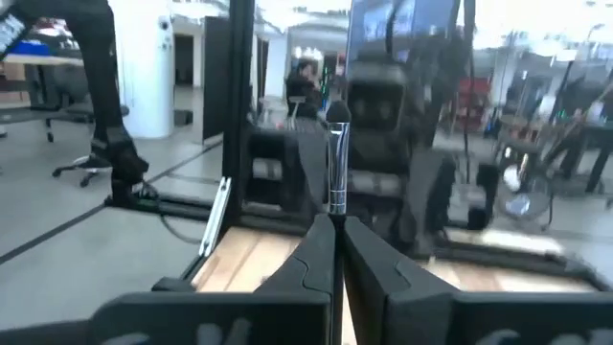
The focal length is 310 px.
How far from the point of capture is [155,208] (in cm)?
66.3

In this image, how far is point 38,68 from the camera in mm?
3406

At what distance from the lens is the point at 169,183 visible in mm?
2938

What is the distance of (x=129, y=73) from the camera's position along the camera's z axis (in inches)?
146.75

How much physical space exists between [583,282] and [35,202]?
310.3cm

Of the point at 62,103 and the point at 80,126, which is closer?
the point at 62,103

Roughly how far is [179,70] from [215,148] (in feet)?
4.89

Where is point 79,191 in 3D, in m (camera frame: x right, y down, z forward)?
(-1.902, 0.141, 2.567)

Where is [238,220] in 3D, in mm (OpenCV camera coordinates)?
(-145, 98, 652)

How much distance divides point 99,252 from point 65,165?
1734mm

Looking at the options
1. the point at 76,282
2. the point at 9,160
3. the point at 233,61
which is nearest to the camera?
the point at 233,61

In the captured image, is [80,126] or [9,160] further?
[80,126]

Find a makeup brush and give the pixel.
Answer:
[336, 157]

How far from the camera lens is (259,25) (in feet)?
1.80

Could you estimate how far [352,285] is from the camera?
0.09m

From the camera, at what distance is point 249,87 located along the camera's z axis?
1.857ft

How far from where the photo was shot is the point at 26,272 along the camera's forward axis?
163.4 centimetres

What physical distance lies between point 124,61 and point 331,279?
443.7 cm
